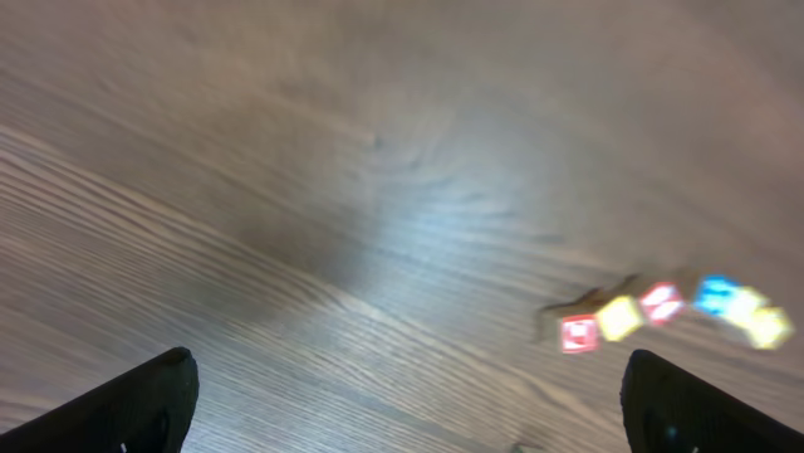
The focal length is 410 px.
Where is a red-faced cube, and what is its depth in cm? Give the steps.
Location: (579, 326)
Endpoints: (579, 316), (579, 352)
Span in the image = 352 - 316 = 36 px
Physical span ≈ 3.0 cm
Distance = focal length * physical span / span in the image = 410 * 3.0 / 36 = 34.2 cm
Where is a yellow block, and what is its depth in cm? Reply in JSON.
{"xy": [621, 320], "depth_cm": 33.0}
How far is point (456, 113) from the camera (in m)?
0.328
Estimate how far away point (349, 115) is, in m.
0.314
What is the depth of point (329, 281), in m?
0.318
